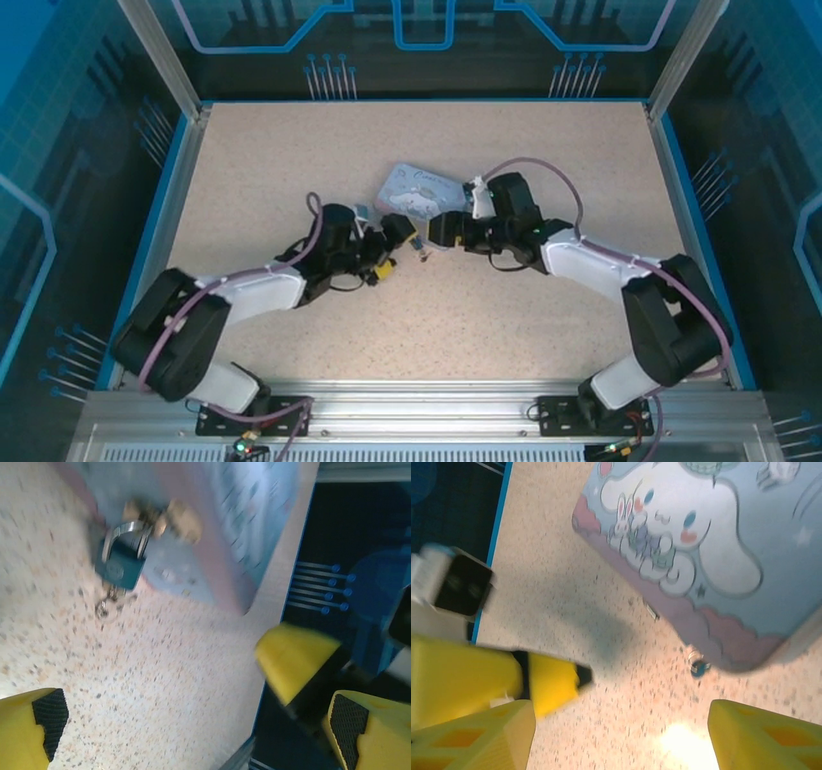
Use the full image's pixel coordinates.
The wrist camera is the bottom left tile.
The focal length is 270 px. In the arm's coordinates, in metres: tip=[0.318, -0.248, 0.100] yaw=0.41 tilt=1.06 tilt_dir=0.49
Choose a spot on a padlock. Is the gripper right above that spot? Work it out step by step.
Padlock: pixel (120, 569)
Going straight down, the gripper lands at: (42, 637)
Offset right in the image ~ 0.036 m
Offset up in the image ~ 0.030 m
Image right, in the arm's axes = (cos(yaw), sin(yaw)) = (cos(0.41), sin(0.41)) = (0.917, 0.399)
Image up, in the arm's axes = (-sin(yaw), cos(yaw)) = (-0.399, 0.917)
Move = offset right * image right + offset up * image up = 0.036 * (0.917, 0.399) + 0.030 * (-0.399, 0.917) = (0.021, 0.042) m
Goal = tip + move = (0.318, -0.248) + (0.021, 0.042) = (0.339, -0.206) m
Distance to move = sqrt(0.021**2 + 0.042**2) = 0.047 m
Lined up (within 0.02 m)? 0.047 >= 0.02, so no
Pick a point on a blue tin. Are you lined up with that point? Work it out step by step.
Blue tin: pixel (247, 511)
Going straight down, the gripper lands at: (42, 637)
Offset right in the image ~ 0.075 m
Offset up in the image ~ 0.059 m
Image right, in the arm's axes = (cos(yaw), sin(yaw)) = (cos(0.41), sin(0.41)) = (0.917, 0.399)
Image up, in the arm's axes = (-sin(yaw), cos(yaw)) = (-0.399, 0.917)
Move = offset right * image right + offset up * image up = 0.075 * (0.917, 0.399) + 0.059 * (-0.399, 0.917) = (0.045, 0.084) m
Goal = tip + move = (0.318, -0.248) + (0.045, 0.084) = (0.363, -0.164) m
Distance to move = sqrt(0.045**2 + 0.084**2) = 0.095 m
Lined up (within 0.02 m)? 0.095 >= 0.02, so no
